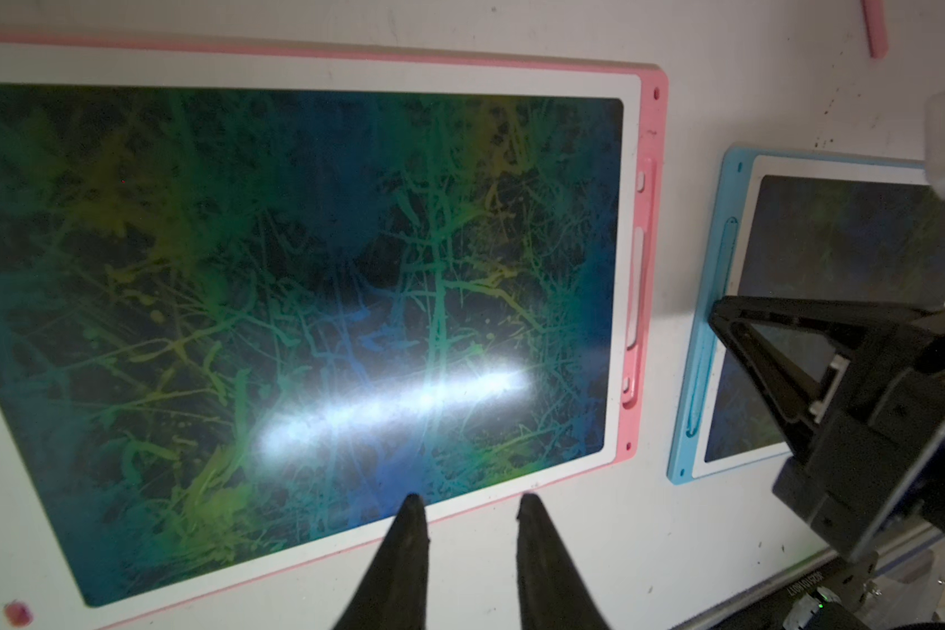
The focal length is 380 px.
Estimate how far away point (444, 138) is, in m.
0.144
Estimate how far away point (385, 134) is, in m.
0.137
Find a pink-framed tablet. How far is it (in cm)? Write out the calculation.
Location: (294, 296)
Edges: (294, 565), (304, 47)
Size in the image = sqrt((304 - 294)^2 + (565 - 47)^2) = 518 px
Actual size ≈ 19.4 cm
Distance from the camera = focal length * actual size / size in the image = 380 * 19.4 / 518 = 14.2 cm
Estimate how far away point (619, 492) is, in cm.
22.8
